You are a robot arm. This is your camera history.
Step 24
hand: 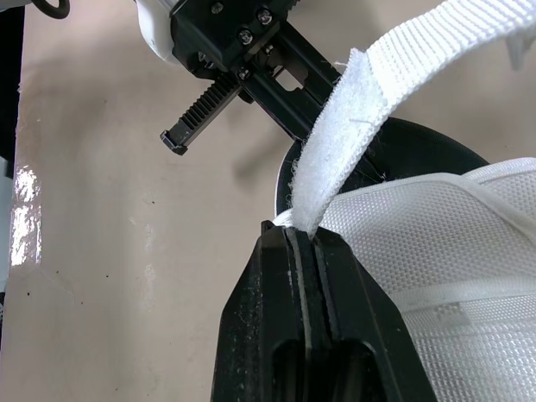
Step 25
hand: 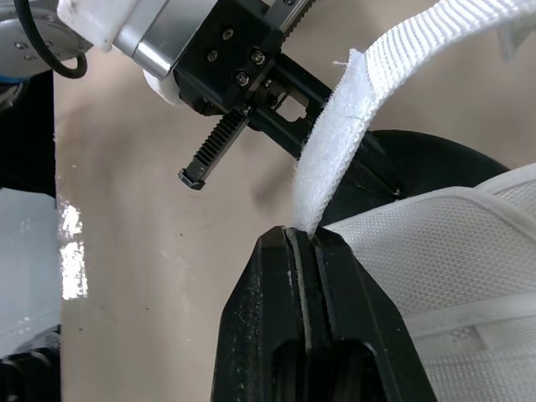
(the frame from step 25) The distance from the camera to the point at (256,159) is 8.1 inches.
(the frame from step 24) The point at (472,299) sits 4.0 inches from the camera.
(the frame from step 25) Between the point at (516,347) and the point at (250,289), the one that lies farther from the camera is the point at (516,347).
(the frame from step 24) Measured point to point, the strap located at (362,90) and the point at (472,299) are 2.9 inches apart.
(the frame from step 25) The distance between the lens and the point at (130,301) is 8.6 inches.
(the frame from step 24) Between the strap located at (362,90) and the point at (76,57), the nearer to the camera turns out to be the strap located at (362,90).
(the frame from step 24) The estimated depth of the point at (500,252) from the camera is 4.3 inches.
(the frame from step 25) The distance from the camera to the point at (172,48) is 4.9 inches.
